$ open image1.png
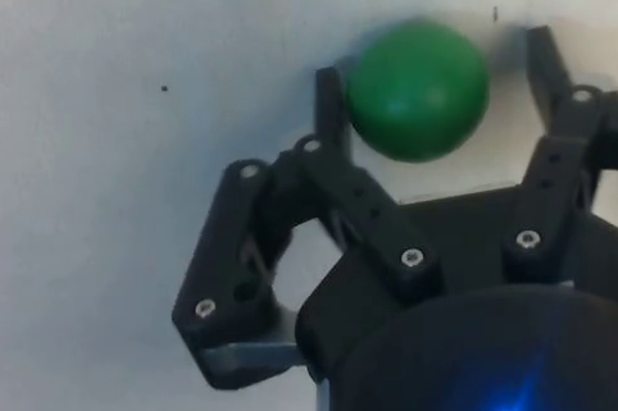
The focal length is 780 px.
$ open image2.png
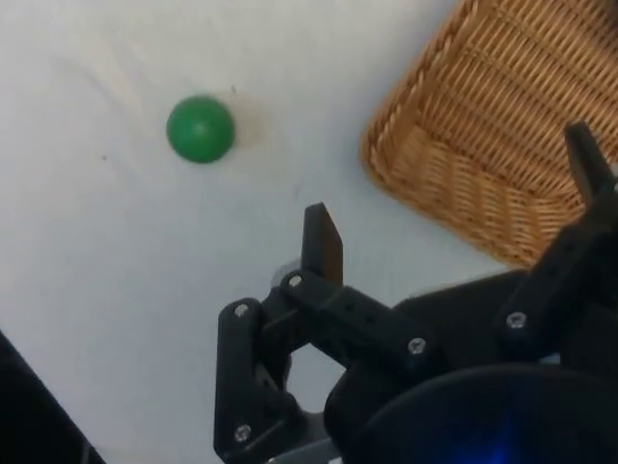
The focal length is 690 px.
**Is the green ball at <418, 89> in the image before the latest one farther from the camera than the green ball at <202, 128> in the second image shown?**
No

